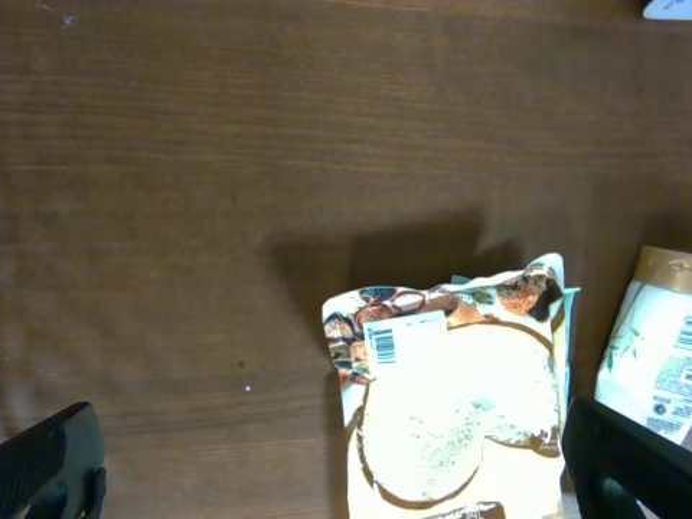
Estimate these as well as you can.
To bring the gold cap at column 685, row 273 to the horizontal middle of the image, push it to the left.
The sideways direction that takes the gripper away from the small barcode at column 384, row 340 is left.
